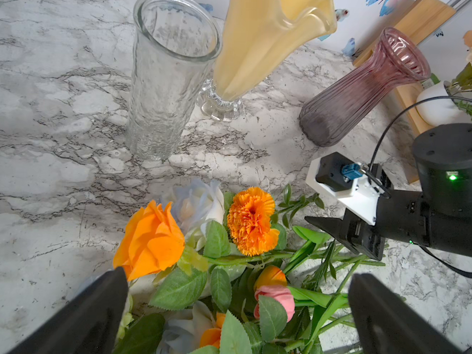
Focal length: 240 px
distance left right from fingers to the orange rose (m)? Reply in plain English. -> Estimate: 0.072 m to the left.
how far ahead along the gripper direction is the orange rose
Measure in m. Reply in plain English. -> It's 0.084 m.
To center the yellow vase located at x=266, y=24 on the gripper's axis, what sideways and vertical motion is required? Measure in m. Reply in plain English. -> You'd move 0.031 m to the right and 0.081 m up.
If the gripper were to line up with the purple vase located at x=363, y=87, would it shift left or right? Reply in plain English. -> From what I can see, right.
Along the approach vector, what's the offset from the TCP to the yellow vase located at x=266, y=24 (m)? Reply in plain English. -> 0.213 m more.
